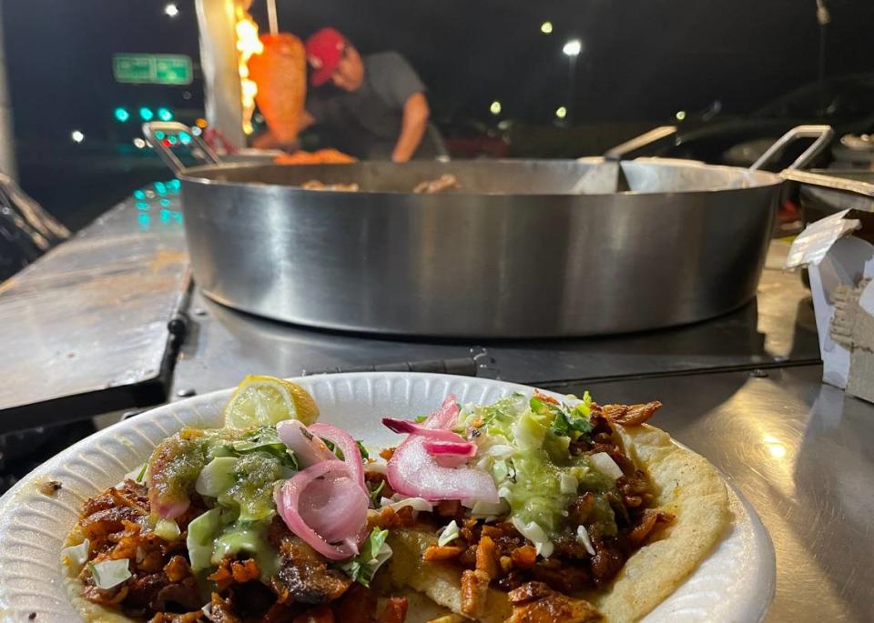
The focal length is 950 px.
### Depth estimate for the spot at column 221, row 457, please.
13.2 in.

### which one is more distant the sliced red onion near column 432, row 474 or the spot at column 223, row 217
The spot at column 223, row 217, by depth.

### Of the lemon slice near column 269, row 403 and the spot at column 306, row 492, which has the smaller depth?
The spot at column 306, row 492 is closer.

### depth of the shredded cabbage near column 203, row 538
The depth is 12.5 in.

### Guess how far the corn tortilla near column 643, row 568 is from the lens.
About 12.6 in.

### Camera-to-spot at column 296, row 536 range?
Looks like 12.5 in.

